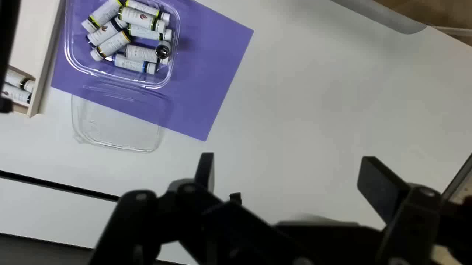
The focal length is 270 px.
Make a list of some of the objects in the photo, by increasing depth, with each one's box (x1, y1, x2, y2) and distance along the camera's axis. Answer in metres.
1. white paint tube: [118, 6, 166, 33]; 0.465 m
2. wooden box: [9, 0, 65, 117]; 0.487 m
3. white paint tube: [86, 17, 128, 47]; 0.488 m
4. white paint tube: [128, 24, 172, 42]; 0.489 m
5. white paint tube: [90, 31, 131, 61]; 0.494 m
6. white paint tube: [125, 45, 169, 65]; 0.497 m
7. white paint tube: [5, 69, 35, 93]; 0.497 m
8. white paint tube: [112, 53, 157, 74]; 0.506 m
9. white paint tube: [1, 83, 32, 107]; 0.509 m
10. clear plastic container: [65, 0, 181, 89]; 0.511 m
11. purple paper sheet: [52, 0, 253, 141]; 0.541 m
12. clear plastic container: [72, 95, 163, 153]; 0.569 m

